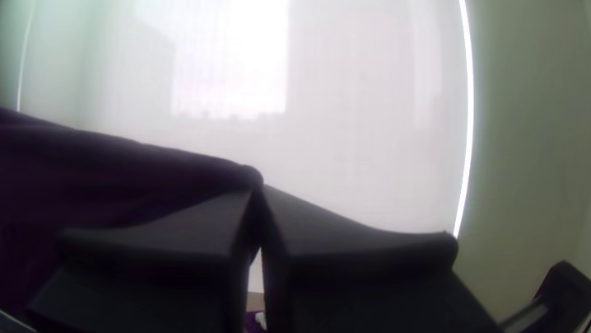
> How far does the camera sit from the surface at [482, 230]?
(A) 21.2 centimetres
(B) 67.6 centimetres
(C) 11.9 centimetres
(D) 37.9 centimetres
(B)
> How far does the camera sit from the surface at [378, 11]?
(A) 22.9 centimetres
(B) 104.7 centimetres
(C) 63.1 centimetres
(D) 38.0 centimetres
(C)
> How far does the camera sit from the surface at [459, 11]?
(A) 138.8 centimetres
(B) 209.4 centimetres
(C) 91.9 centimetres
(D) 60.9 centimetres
(D)
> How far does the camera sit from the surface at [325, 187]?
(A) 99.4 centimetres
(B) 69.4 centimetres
(B)
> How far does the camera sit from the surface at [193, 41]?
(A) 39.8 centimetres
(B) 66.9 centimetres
(B)
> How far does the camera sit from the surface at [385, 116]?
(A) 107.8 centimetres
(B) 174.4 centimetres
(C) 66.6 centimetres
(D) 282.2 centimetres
(C)
